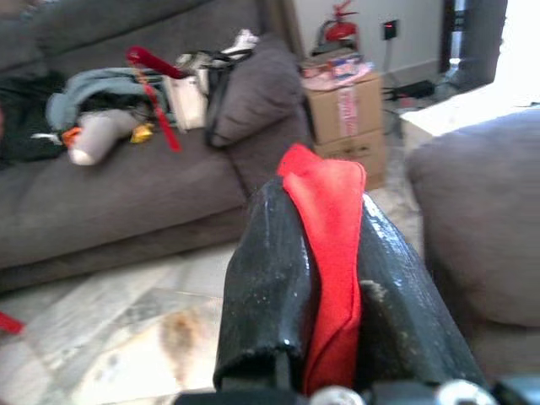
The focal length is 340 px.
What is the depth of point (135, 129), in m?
1.035
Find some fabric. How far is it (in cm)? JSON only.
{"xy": [325, 189], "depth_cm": 6.8}
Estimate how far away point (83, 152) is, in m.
0.904
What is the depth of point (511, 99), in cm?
86.4
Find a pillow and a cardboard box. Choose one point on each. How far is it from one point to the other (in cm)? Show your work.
Pillow: at (265, 92), depth ~ 83.6 cm
Cardboard box: at (348, 111), depth ~ 106.4 cm
Gap in the image plane ~ 25.6 cm
Depth gap = 106.4 - 83.6 = 22.8 cm
Distance = sqrt(gap in the image plane**2 + depth gap**2) = sqrt(25.6**2 + 22.8**2) = 34.3 cm
